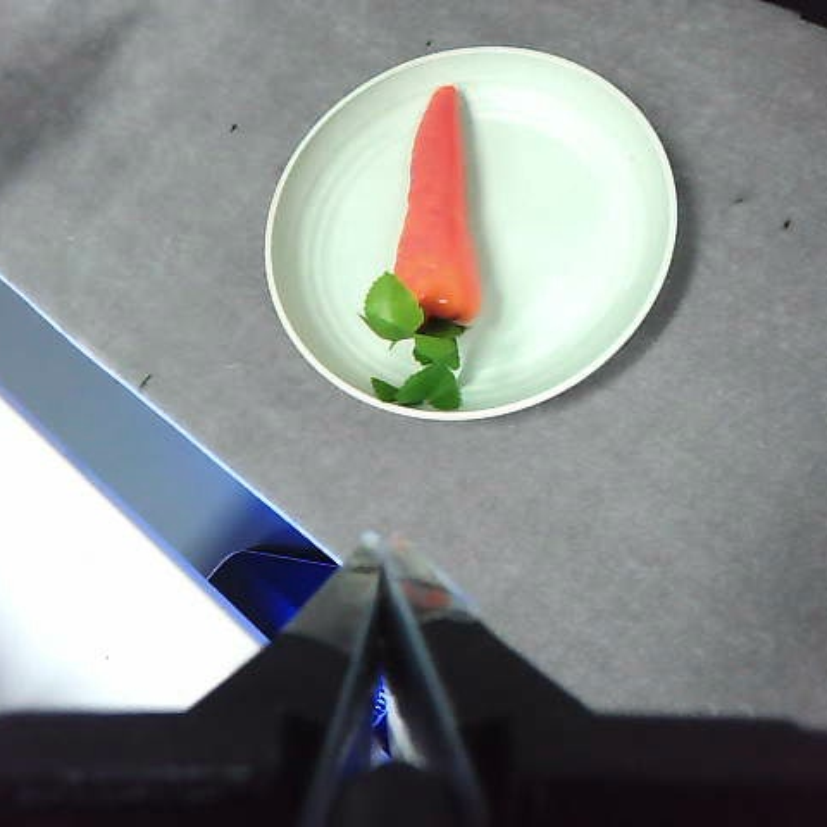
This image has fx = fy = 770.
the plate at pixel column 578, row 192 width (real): 0.198 m.
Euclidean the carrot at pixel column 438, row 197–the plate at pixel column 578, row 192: 0.074 m.
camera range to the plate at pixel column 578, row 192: 0.391 m.
